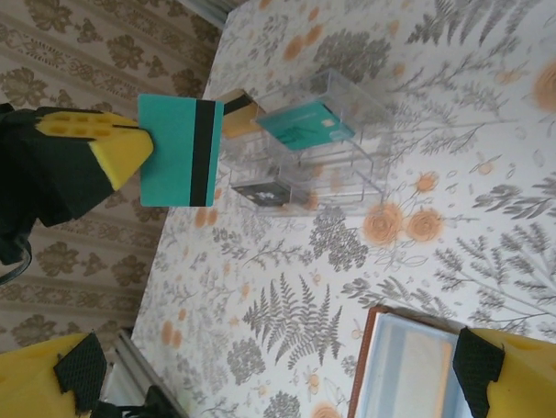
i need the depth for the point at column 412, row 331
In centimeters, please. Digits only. 27.3
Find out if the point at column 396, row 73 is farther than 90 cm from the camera No.
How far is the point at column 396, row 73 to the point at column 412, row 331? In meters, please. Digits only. 0.255
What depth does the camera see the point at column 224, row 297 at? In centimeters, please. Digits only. 49.9
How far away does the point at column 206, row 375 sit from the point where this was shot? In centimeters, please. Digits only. 48.3
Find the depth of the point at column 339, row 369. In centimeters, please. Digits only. 33.0
